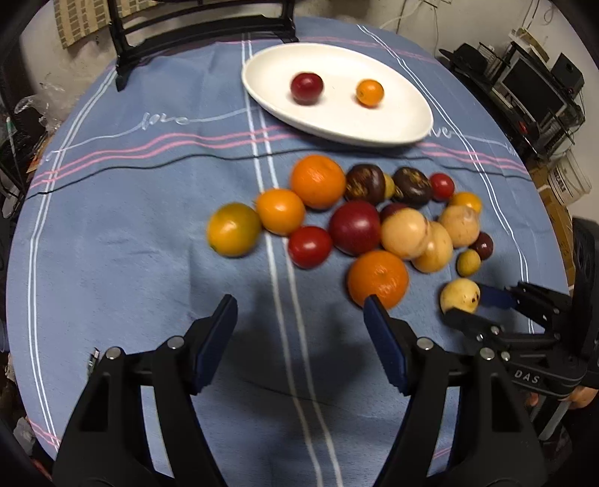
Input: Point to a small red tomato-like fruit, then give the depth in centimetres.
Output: (310,247), 15.8 cm
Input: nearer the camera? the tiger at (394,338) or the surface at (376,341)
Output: not found
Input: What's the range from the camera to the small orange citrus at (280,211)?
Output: 16.2 cm
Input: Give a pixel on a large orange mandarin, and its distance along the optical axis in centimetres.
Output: (318,181), 16.8 cm
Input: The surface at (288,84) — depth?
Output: 25.6 cm
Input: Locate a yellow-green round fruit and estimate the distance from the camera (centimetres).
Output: (233,229), 14.8 cm
